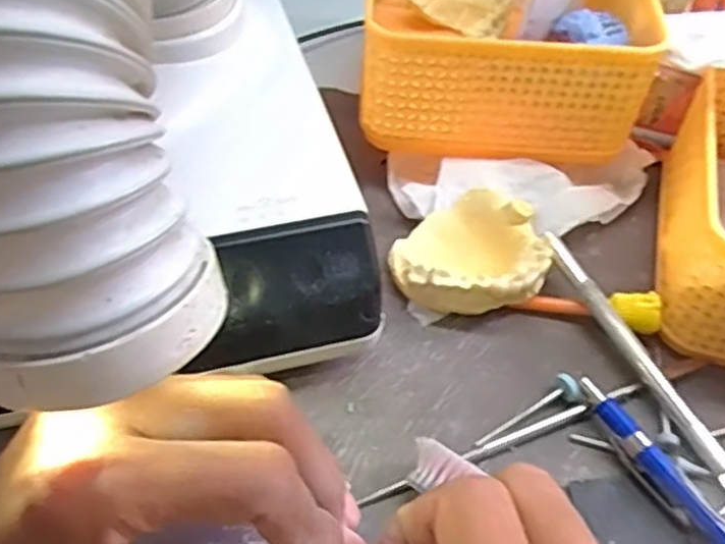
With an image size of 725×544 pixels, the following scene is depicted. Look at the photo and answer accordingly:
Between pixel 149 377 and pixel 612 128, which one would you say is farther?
pixel 612 128

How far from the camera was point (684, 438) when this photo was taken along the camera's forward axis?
0.927ft

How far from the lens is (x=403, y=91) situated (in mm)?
334

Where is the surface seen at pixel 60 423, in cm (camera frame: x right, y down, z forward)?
(-7.6, 3.8, 18.4)

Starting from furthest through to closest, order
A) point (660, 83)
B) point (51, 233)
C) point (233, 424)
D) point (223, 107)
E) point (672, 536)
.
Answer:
point (660, 83) → point (223, 107) → point (672, 536) → point (233, 424) → point (51, 233)

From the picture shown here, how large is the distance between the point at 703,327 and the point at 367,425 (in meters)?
0.136

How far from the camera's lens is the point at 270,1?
0.324 m

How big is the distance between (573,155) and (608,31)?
0.206ft

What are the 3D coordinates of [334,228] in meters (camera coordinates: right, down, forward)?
(-0.010, -0.015, 0.265)

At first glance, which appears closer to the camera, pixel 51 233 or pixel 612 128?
pixel 51 233

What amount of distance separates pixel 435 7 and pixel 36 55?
0.290m

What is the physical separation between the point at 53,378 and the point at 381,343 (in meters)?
0.168

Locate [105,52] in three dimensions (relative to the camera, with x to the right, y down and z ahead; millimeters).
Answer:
(-56, -48, 161)

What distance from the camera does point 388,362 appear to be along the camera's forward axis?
12.07 inches

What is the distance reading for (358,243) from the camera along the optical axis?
10.44 inches

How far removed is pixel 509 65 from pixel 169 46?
0.473ft

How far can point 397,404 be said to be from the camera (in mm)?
295

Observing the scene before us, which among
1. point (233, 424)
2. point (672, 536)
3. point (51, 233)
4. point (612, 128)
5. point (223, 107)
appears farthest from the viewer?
point (612, 128)

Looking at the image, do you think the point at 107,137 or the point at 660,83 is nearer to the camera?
the point at 107,137

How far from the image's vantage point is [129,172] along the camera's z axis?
0.159m

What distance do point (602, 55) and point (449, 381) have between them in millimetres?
150

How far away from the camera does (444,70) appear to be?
12.77 inches

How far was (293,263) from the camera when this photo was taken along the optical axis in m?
0.262
